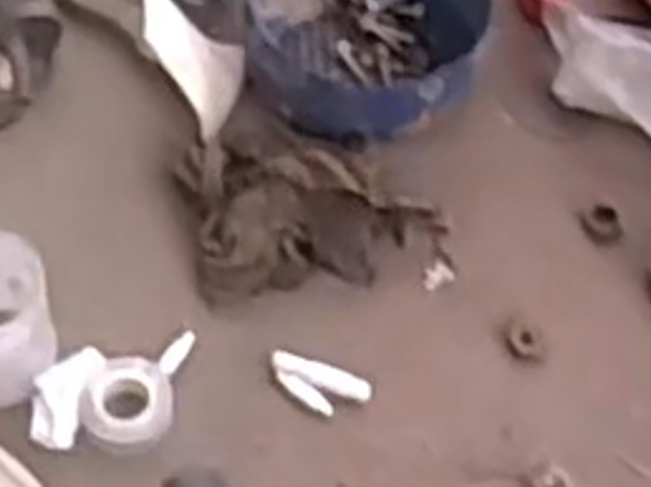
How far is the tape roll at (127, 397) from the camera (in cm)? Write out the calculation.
Edges: (127, 356), (127, 451)
Physical size ≈ 6.4 cm
Size in the image = 451 - 356 = 95 px
Focal length ≈ 1600 px
Depth = focal length × physical size / size in the image = 1600 × 6.4 / 95 = 107.8 cm
